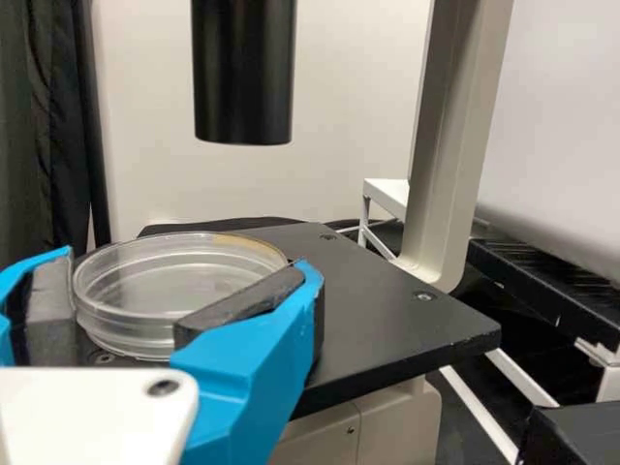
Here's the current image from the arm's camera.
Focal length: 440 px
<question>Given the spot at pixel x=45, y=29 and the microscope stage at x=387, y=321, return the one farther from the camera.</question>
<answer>That's the spot at pixel x=45, y=29.</answer>
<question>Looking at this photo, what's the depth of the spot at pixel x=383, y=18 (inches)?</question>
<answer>Close to 33.2 inches.</answer>
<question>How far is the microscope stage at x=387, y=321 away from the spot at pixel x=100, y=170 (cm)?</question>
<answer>approx 71.0 centimeters</answer>
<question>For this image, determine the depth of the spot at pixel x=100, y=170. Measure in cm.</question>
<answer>Approximately 77.2 centimeters.</answer>
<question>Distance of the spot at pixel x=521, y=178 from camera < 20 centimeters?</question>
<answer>No</answer>
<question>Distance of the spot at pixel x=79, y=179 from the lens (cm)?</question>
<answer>About 74.8 centimeters.</answer>
